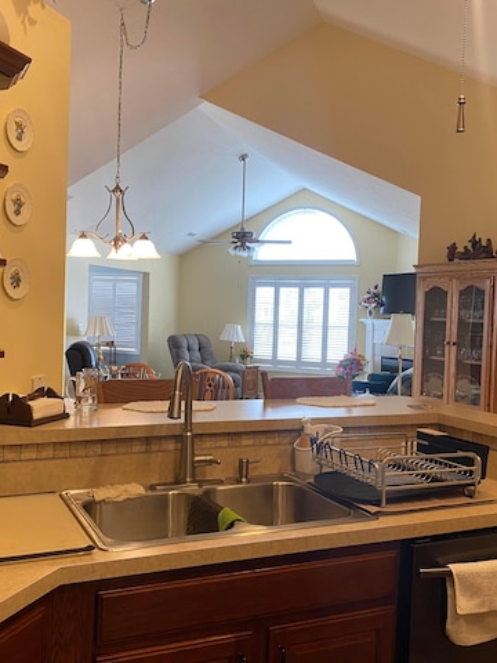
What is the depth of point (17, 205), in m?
2.109
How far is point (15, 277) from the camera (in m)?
2.119
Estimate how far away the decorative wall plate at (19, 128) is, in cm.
210.7
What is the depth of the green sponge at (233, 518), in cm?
184.8
